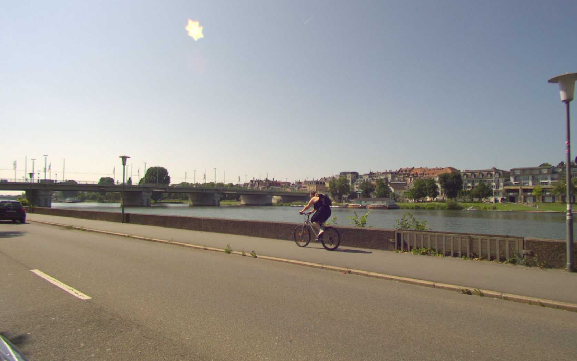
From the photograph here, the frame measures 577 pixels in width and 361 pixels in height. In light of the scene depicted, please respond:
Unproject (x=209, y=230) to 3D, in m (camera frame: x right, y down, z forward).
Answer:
(-3.47, 2.15, 15.08)

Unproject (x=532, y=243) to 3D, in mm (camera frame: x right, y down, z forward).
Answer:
(5309, 1338, 7504)

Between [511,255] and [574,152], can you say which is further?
[511,255]

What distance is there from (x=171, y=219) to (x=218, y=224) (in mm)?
4036

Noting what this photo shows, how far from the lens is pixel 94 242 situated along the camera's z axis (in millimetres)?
13090

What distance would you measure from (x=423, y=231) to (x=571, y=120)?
513cm

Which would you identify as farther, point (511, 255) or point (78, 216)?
point (78, 216)

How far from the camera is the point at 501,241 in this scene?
26.1ft

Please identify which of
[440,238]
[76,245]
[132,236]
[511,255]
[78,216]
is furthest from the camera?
[78,216]

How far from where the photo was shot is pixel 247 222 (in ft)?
46.1

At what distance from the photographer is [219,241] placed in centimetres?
1262

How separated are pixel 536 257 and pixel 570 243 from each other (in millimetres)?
686

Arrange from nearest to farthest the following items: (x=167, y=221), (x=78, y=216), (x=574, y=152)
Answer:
(x=574, y=152), (x=167, y=221), (x=78, y=216)

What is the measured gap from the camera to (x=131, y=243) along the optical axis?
510 inches

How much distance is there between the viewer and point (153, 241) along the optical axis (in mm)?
12944

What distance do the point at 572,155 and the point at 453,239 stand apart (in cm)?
305

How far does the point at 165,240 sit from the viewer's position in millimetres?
12883

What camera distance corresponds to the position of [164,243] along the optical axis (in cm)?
1244

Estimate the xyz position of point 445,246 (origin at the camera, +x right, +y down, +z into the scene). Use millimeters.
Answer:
(4020, 1635, 8819)

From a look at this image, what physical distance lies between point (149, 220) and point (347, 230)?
12946 mm

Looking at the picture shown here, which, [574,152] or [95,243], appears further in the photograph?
[95,243]

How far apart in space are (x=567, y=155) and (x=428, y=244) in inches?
142

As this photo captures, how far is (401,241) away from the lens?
9591 millimetres
